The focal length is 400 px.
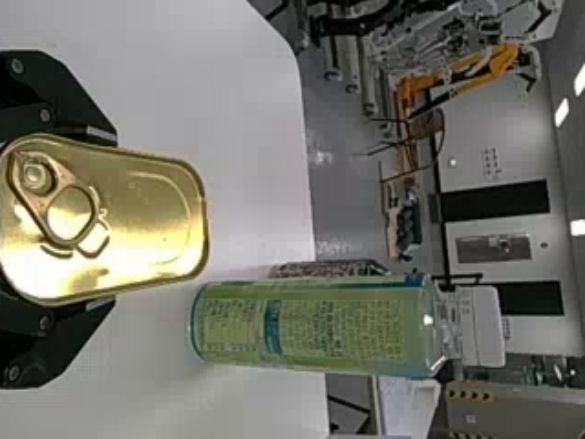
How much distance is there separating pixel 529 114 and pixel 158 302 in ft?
27.63

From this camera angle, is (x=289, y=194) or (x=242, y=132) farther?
(x=289, y=194)

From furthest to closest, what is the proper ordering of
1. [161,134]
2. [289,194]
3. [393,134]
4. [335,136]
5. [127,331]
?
[393,134]
[335,136]
[289,194]
[161,134]
[127,331]

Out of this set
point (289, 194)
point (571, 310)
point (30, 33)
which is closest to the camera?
point (30, 33)

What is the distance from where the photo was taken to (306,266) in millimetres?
354

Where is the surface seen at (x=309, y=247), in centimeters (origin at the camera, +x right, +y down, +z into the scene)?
(1.9, 3.2, 45.5)

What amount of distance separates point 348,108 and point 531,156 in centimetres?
506.7

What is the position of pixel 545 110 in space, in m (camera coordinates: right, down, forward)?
(4.481, -1.933, 7.091)

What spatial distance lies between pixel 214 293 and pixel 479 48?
405.2 centimetres

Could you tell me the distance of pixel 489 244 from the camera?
24.250 ft

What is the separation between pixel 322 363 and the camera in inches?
8.62

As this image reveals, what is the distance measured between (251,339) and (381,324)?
0.251 feet

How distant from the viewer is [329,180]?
3.13m

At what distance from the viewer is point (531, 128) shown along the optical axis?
282.31 inches

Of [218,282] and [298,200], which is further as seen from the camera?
[298,200]

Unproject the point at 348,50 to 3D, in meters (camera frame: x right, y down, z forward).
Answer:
(0.519, -1.588, 3.709)

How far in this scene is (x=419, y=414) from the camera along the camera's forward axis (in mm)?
1438

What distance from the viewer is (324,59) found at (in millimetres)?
3214

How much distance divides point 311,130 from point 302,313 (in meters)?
2.76

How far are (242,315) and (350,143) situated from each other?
3621 mm

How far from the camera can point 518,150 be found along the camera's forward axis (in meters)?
7.24

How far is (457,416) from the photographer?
7209 millimetres

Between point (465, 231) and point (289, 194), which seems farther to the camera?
point (465, 231)
